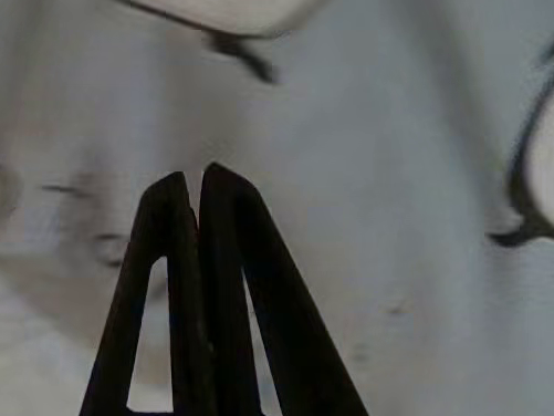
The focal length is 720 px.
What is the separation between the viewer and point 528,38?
0.582 ft

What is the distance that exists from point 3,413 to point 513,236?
155 mm

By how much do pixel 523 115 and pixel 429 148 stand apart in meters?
0.022

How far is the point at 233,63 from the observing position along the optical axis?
16.8 cm

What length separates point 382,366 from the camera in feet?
0.591

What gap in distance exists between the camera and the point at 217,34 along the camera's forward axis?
163 millimetres

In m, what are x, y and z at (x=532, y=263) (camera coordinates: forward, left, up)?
(0.185, -0.059, -0.013)

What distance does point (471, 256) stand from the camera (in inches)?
7.06

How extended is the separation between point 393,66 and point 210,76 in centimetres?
4.2

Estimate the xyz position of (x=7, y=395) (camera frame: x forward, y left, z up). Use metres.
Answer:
(0.218, 0.086, -0.060)

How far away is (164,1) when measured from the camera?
0.160 m

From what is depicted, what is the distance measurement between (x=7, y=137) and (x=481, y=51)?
110mm

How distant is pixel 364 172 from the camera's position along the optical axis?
17.5 cm

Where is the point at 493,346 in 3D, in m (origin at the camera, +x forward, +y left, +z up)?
(0.181, -0.049, -0.033)

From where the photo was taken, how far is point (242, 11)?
0.166 meters

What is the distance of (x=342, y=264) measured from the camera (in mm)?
173

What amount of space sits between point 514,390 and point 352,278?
0.048 metres

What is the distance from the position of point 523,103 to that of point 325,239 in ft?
0.178
